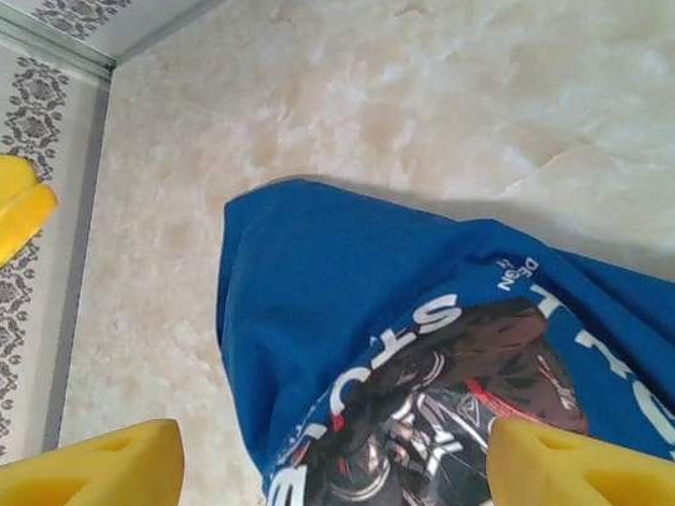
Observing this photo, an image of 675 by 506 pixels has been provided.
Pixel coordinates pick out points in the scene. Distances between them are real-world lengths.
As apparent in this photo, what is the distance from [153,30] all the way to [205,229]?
362 mm

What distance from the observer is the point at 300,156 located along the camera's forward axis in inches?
17.06

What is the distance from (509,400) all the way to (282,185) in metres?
0.266

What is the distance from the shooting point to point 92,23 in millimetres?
676

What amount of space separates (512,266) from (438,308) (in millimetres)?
47

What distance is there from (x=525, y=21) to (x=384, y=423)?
0.883ft

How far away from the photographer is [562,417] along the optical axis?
203mm

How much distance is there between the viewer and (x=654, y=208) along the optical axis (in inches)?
10.12

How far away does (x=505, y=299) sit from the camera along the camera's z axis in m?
0.257

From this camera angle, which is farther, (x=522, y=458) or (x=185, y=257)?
(x=185, y=257)

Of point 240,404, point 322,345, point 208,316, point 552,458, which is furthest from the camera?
point 208,316

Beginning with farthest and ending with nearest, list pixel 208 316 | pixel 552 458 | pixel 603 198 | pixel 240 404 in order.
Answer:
1. pixel 208 316
2. pixel 240 404
3. pixel 603 198
4. pixel 552 458

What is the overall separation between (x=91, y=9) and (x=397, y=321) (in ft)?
2.068

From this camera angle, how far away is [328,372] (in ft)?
1.051

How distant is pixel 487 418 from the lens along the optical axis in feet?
0.710

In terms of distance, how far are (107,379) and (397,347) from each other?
1.448 feet

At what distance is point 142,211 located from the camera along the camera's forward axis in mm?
590

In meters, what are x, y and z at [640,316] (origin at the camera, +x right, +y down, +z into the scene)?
(0.145, 0.030, 0.234)

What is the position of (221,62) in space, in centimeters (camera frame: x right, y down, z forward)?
(-12.8, -21.0, 53.9)

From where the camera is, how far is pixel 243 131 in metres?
0.493

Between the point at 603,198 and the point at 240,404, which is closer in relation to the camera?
the point at 603,198

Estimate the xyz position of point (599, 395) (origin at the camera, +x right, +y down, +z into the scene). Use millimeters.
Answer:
(109, 60, 203)

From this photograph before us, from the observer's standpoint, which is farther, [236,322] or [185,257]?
[185,257]
